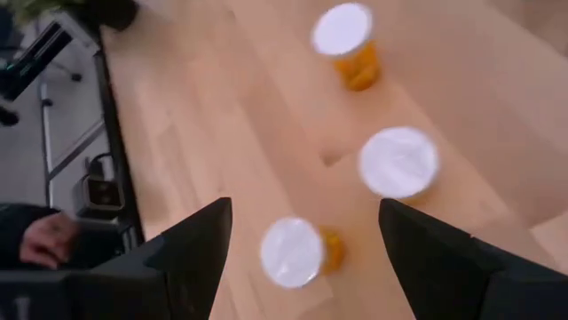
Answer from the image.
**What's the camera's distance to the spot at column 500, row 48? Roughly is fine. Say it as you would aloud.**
twenty-three centimetres

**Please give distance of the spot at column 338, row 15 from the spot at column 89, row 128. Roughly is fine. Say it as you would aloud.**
two hundred thirty-seven centimetres

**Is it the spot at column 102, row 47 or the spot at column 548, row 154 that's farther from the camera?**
the spot at column 102, row 47

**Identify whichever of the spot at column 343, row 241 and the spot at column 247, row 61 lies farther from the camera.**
the spot at column 247, row 61

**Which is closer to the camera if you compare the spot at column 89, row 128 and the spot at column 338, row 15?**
the spot at column 338, row 15

